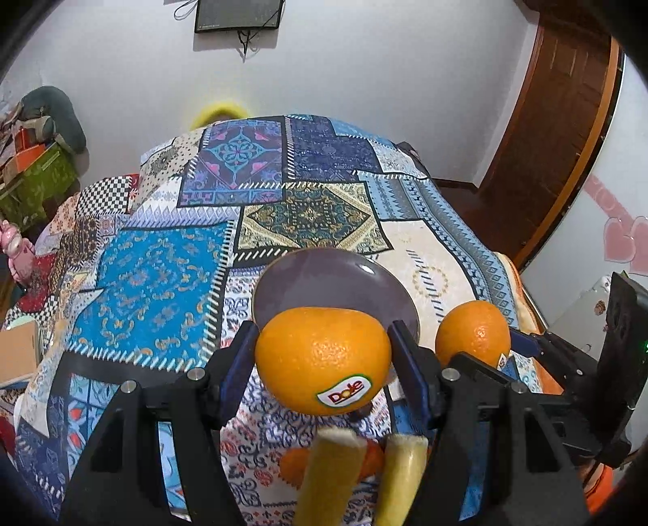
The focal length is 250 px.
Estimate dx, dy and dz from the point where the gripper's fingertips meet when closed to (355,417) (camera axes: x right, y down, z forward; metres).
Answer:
(0.029, 0.114, 0.071)

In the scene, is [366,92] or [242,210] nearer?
[242,210]

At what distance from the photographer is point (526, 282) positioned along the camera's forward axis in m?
1.08

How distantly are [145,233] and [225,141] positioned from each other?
25.7cm

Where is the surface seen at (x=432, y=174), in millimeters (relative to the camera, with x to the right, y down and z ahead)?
(880, -709, 1818)

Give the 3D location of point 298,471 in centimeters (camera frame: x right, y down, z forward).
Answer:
(-2.0, 15.5, 13.4)

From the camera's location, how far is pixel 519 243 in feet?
5.14

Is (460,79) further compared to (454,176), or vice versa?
(454,176)

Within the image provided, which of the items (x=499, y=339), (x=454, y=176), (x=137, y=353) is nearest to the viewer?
(x=499, y=339)

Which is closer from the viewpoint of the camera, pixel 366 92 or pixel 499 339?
pixel 499 339

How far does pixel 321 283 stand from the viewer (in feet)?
1.01

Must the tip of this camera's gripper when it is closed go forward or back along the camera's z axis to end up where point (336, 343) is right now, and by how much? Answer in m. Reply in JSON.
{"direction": "back", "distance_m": 0.040}

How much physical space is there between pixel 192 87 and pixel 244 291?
122.9 centimetres

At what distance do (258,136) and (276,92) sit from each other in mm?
848

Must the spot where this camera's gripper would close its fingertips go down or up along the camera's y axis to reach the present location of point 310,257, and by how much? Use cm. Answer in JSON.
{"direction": "up", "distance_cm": 3.9}

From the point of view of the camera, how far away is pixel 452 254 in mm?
363

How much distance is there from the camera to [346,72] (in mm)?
1070

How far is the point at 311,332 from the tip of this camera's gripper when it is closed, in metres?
0.04

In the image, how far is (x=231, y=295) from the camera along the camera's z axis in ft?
0.89

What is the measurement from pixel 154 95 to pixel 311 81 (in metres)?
0.83

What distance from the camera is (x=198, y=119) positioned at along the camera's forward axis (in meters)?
1.03

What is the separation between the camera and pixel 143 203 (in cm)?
36.3

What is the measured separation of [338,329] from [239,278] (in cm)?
22.6

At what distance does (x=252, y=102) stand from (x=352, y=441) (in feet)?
4.57

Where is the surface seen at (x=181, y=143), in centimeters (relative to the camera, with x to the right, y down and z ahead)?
(-35.5, -29.0, 49.1)

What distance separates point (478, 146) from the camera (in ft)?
5.52

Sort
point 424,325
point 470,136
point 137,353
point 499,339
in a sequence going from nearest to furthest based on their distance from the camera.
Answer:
point 499,339 < point 137,353 < point 424,325 < point 470,136
